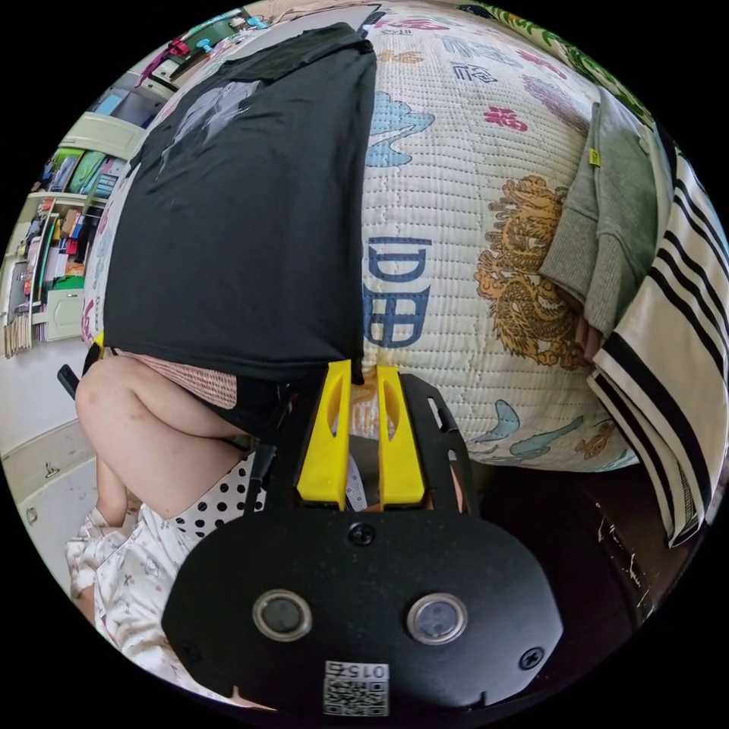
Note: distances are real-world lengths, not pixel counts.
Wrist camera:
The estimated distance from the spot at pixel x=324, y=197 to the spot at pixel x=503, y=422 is 293 millimeters.
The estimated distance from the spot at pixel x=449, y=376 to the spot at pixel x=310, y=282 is 160 millimeters.
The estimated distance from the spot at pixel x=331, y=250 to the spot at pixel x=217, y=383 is 221 millimeters.
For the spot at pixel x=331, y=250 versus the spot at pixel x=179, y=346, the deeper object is the spot at pixel x=179, y=346.
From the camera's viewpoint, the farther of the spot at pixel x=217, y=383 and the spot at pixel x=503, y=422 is the spot at pixel x=217, y=383.
